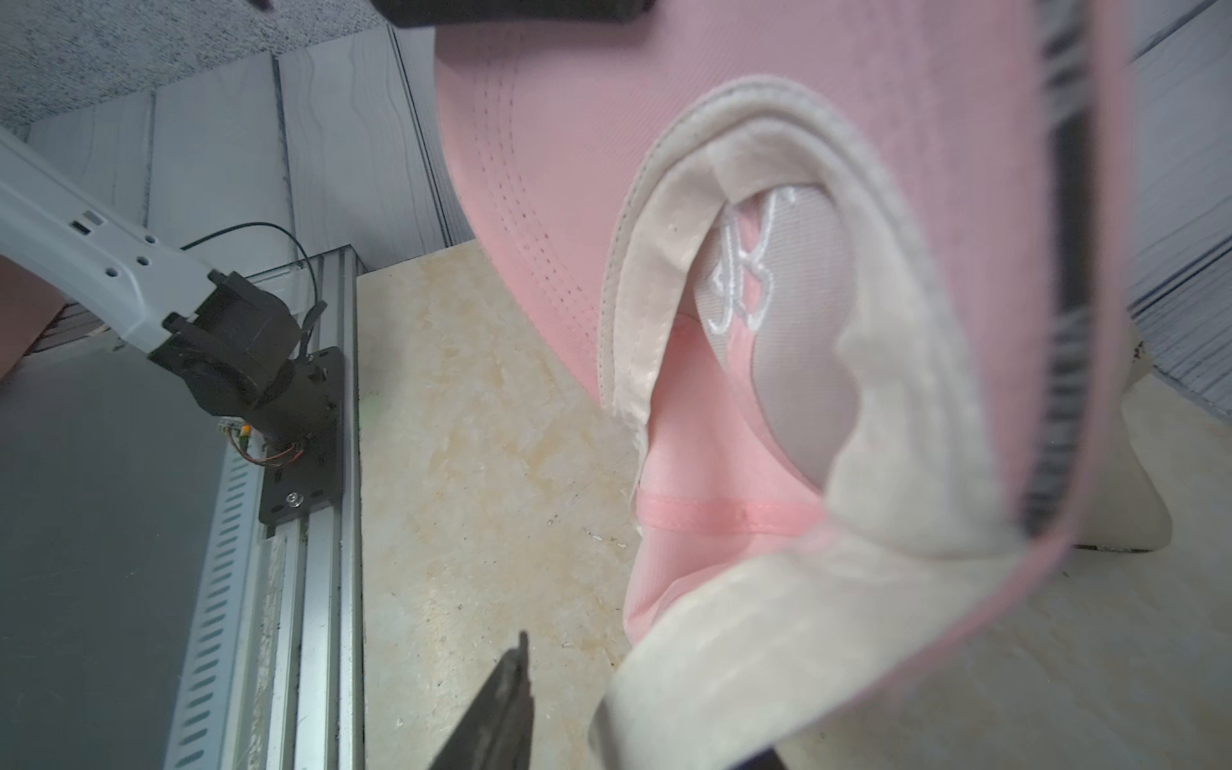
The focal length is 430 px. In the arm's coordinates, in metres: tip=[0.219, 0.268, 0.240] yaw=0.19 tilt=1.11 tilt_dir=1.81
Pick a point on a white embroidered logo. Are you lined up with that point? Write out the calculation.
White embroidered logo: pixel (740, 280)
Where the gripper would land, going straight down: (643, 726)
Offset right in the picture ≈ 0.036 m
Offset up in the picture ≈ 0.071 m
Picture right, in the arm's axes = (cos(yaw), sin(yaw)) = (cos(0.19), sin(0.19)) = (0.982, 0.189)
Picture up, in the arm's axes = (-sin(yaw), cos(yaw)) = (-0.189, 0.982)
Move = offset right × picture right + offset up × picture up = 0.036 × (0.982, 0.189) + 0.071 × (-0.189, 0.982) = (0.022, 0.077) m
Goal = tip + move = (0.219, 0.268) + (0.022, 0.077) = (0.241, 0.345) m
Distance to move = √(0.022² + 0.077²) = 0.080 m
Lined up (within 0.02 m)? 0.080 ≥ 0.02, so no
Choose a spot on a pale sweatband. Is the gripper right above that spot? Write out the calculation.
Pale sweatband: pixel (673, 280)
Where the gripper would land, going straight down: (643, 726)
Offset right in the picture ≈ 0.021 m
Offset up in the picture ≈ 0.089 m
Picture right, in the arm's axes = (cos(yaw), sin(yaw)) = (cos(0.19), sin(0.19)) = (0.982, 0.189)
Picture up, in the arm's axes = (-sin(yaw), cos(yaw)) = (-0.189, 0.982)
Move = offset right × picture right + offset up × picture up = 0.021 × (0.982, 0.189) + 0.089 × (-0.189, 0.982) = (0.004, 0.091) m
Goal = tip + move = (0.219, 0.268) + (0.004, 0.091) = (0.223, 0.359) m
Distance to move = √(0.004² + 0.091²) = 0.091 m
Lined up (within 0.02 m)? 0.091 ≥ 0.02, so no
